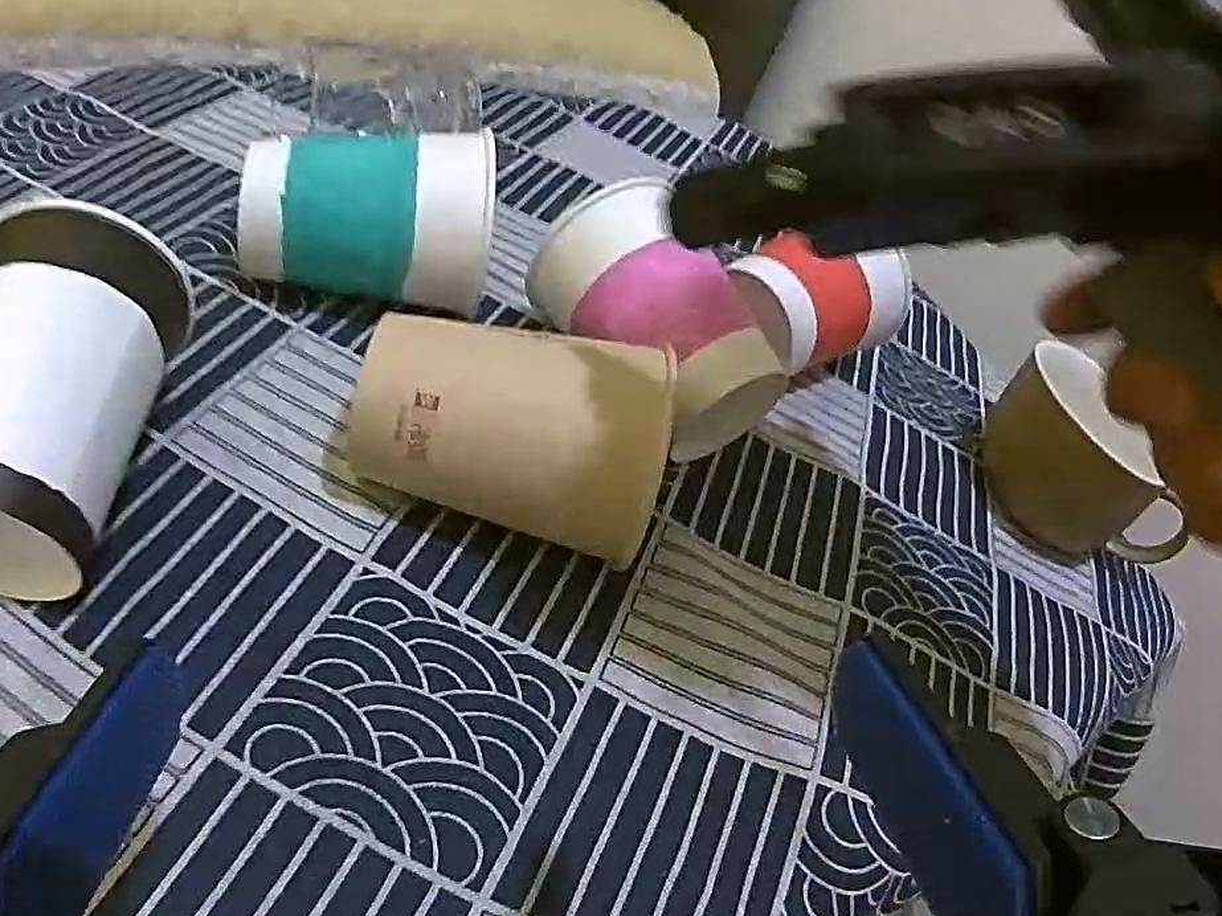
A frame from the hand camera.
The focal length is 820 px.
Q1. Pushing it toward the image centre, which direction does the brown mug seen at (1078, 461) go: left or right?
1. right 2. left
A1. 2. left

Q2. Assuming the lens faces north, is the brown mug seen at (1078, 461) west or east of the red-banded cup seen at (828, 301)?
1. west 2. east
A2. 2. east

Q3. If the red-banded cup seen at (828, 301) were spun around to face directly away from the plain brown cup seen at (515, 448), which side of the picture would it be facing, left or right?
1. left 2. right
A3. 2. right

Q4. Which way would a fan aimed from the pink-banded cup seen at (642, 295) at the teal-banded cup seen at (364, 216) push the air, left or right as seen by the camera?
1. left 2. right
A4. 1. left

